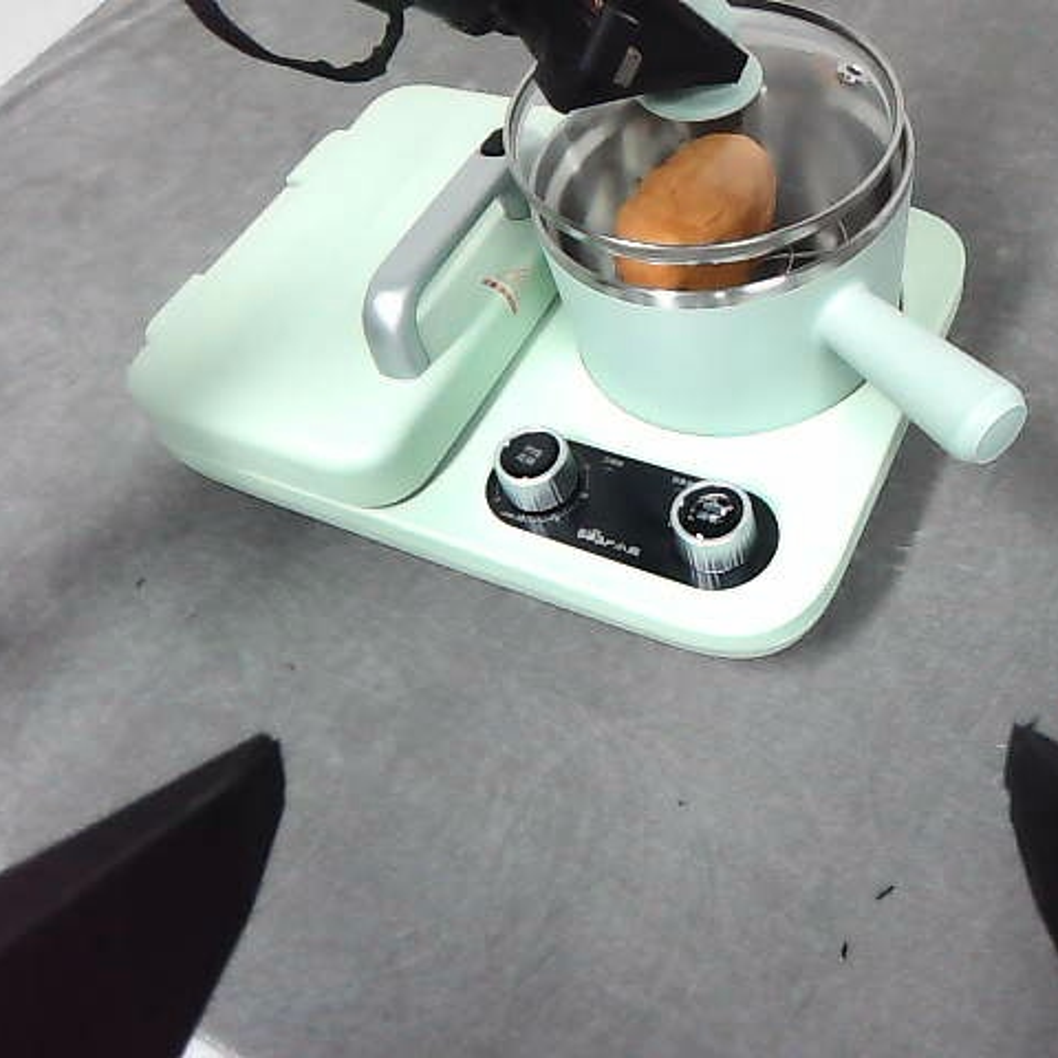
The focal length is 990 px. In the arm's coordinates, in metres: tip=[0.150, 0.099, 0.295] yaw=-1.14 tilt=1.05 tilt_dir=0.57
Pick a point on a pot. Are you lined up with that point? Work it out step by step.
Pot: at (726, 355)
Spot straight below the gripper: below the picture
Error right in the picture ~ -0.004 m
Error up in the picture ~ 0.242 m
Picture right, in the arm's axes = (cos(yaw), sin(yaw)) = (cos(-1.14), sin(-1.14)) = (0.418, -0.909)
Picture up, in the arm's axes = (-sin(yaw), cos(yaw)) = (0.909, 0.418)
Move = error right * picture right + error up * picture up = -0.004 * (0.418, -0.909) + 0.242 * (0.909, 0.418) = (0.218, 0.105) m
New position = tip + move = (0.150, 0.099) + (0.218, 0.105) = (0.368, 0.204) m
Distance to move = sqrt(0.218**2 + 0.105**2) = 0.242 m
Lined up (within 0.02 m)? 0.242 >= 0.02, so no
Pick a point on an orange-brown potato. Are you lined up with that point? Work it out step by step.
Orange-brown potato: at (697, 203)
Spot straight below the gripper: below the picture
Error right in the picture ~ -0.009 m
Error up in the picture ~ 0.296 m
Picture right, in the arm's axes = (cos(yaw), sin(yaw)) = (cos(-1.14), sin(-1.14)) = (0.418, -0.909)
Picture up, in the arm's axes = (-sin(yaw), cos(yaw)) = (0.909, 0.418)
Move = error right * picture right + error up * picture up = -0.009 * (0.418, -0.909) + 0.296 * (0.909, 0.418) = (0.265, 0.132) m
New position = tip + move = (0.150, 0.099) + (0.265, 0.132) = (0.415, 0.231) m
Distance to move = sqrt(0.265**2 + 0.132**2) = 0.296 m
Lined up (within 0.02 m)? 0.296 >= 0.02, so no
